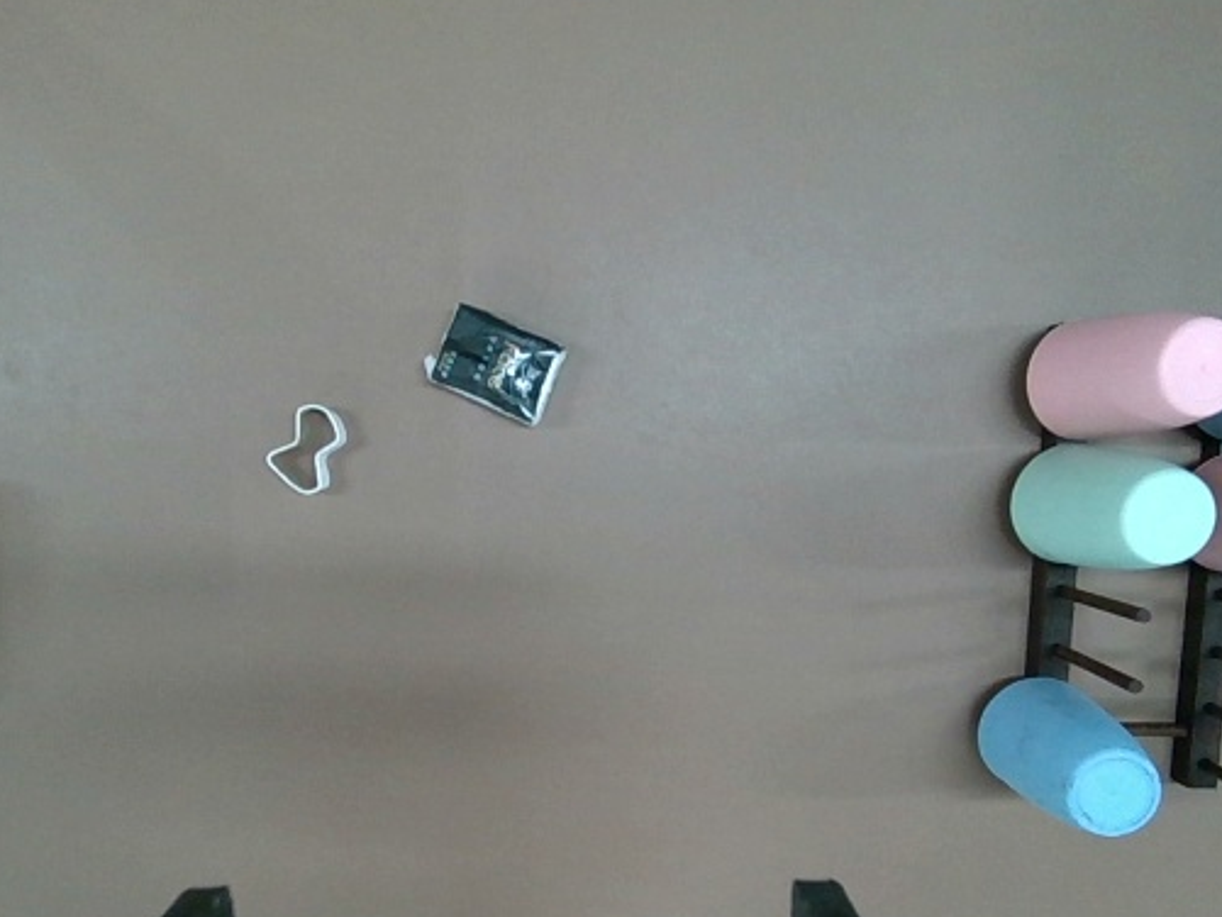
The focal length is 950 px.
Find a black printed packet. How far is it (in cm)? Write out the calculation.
Location: (498, 364)
Endpoints: (444, 340), (551, 389)
Size in pixels = sqrt((551 - 444)^2 + (389 - 340)^2) = 118 px
Actual size ≈ 7.4 cm
Depth = focal length * actual size / size in pixels = 950 * 7.4 / 118 = 59.6 cm
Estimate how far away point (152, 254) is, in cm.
62.0
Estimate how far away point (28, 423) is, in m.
0.636
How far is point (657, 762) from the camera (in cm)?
65.5
